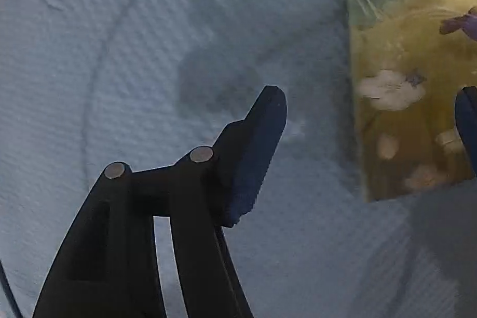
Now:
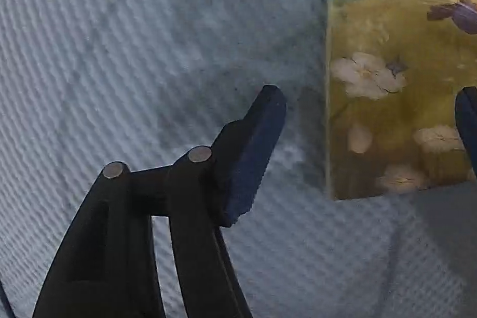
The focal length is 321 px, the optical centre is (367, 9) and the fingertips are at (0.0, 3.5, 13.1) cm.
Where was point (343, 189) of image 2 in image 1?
[377, 194]
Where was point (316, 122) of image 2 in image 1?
[349, 137]
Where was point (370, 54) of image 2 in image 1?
[391, 71]
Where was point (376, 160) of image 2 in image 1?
[402, 164]
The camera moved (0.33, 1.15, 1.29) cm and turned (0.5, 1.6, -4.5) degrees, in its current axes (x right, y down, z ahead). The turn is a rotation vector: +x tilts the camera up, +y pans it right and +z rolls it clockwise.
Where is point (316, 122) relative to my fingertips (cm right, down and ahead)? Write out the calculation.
Match in image 1: (349, 137)
Lens distortion: too large to triangulate
Depth by eye ≈ 11.9 cm
Right of the camera ≈ -2.0 cm
Down from the camera ≈ 4.4 cm
Offset = (right, down, depth) − fingertips = (-2.0, 4.4, 11.9) − (0.0, 3.5, 13.1) = (-2.0, 0.9, -1.2) cm
Between the fingers? yes
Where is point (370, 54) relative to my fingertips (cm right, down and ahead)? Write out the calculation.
Match in image 1: (391, 71)
Lens distortion: small
Corrected for the turn = (391, 71) rotated by (-0.5, -1.6, 4.5) degrees = (377, 75)
Shift in y = 75 − 54 = 21 px
Pixels from centre = 75 − 9 = 66 px
Depth = (focal length × move down − pixels from centre × move ahead) / shift = (321 × 1.15 − 66 × 1.29) / 21 = (369.15 − 85.14) / 21 = 284.01 / 21 = 13.5 cm
Right of the camera = (x − centre x) × depth / focal length = (370 − 367) × 13.5 / 321 = 0.1 cm
Down from the camera = (y − centre y) × depth / focal length = (54 − 9) × 13.5 / 321 = 1.9 cm
Offset = (right, down, depth) − fingertips = (0.1, 1.9, 13.5) − (0.0, 3.5, 13.1) = (0.1, -1.6, 0.4) cm
Between the fingers? maybe
